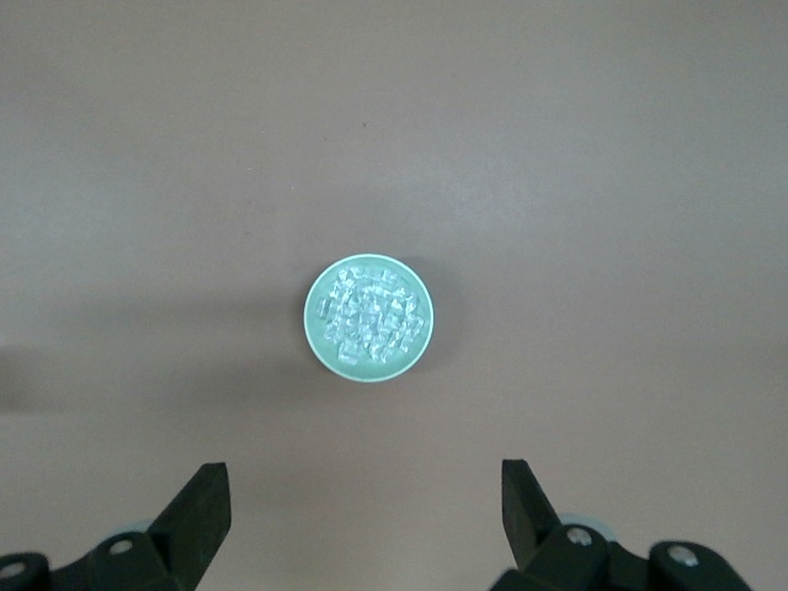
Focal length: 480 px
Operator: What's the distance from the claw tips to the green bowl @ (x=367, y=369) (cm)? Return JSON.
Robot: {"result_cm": 36.1}
